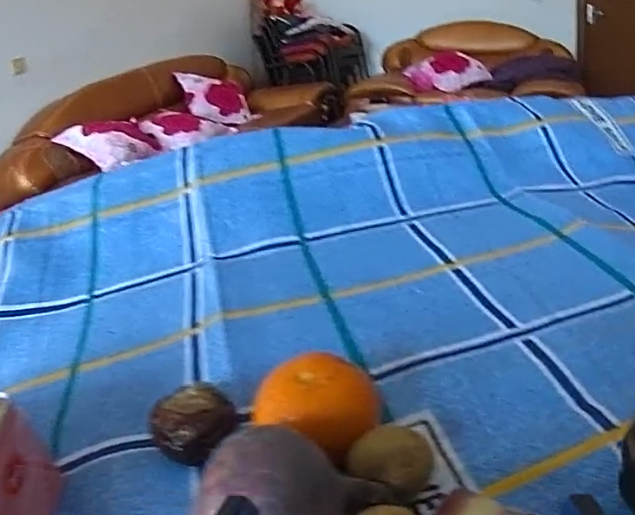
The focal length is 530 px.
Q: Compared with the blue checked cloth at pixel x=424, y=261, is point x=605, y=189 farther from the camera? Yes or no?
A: yes
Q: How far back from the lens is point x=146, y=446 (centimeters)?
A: It's roughly 21.2 centimeters from the lens.
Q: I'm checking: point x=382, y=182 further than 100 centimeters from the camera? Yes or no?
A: no
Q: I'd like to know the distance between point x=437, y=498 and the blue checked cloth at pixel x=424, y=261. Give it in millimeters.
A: approx 177 millimeters
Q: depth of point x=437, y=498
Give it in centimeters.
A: The depth is 16.5 centimeters.
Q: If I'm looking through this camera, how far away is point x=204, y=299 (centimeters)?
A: About 31.5 centimeters.
